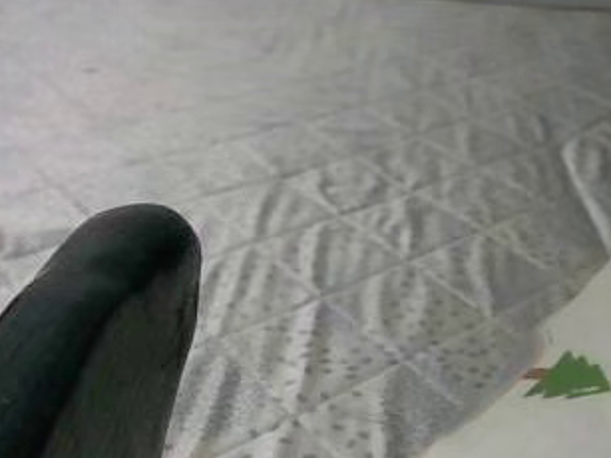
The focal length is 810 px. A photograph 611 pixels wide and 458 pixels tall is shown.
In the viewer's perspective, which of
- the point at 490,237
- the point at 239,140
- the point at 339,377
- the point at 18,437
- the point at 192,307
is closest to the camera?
the point at 18,437

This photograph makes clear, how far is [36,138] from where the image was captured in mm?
917

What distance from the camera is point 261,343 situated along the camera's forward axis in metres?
0.637

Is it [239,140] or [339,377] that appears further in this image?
[239,140]

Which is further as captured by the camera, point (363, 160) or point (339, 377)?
point (363, 160)

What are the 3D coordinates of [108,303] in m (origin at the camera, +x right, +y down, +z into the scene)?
(-0.018, 0.007, 0.078)

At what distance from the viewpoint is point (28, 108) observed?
97.9 centimetres

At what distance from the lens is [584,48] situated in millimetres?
1191

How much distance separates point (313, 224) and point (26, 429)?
716 millimetres

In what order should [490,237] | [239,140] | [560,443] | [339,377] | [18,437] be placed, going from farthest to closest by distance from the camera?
[239,140] > [490,237] > [339,377] > [560,443] > [18,437]

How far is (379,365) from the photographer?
0.616m

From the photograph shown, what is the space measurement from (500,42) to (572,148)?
33.3 centimetres

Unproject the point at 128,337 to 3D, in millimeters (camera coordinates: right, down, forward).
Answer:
(-17, 10, 81)

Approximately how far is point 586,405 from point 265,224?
43.2 centimetres

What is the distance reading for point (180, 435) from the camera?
1.833ft

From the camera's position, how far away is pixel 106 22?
4.014ft

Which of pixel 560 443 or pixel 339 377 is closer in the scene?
pixel 560 443

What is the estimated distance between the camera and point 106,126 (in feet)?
3.091

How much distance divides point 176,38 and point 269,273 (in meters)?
0.581

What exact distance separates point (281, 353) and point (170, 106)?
45.9cm

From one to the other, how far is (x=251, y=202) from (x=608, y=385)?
0.470 metres

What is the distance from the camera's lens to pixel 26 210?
0.795 metres

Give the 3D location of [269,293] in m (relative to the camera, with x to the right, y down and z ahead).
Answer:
(-0.028, 0.054, 0.689)
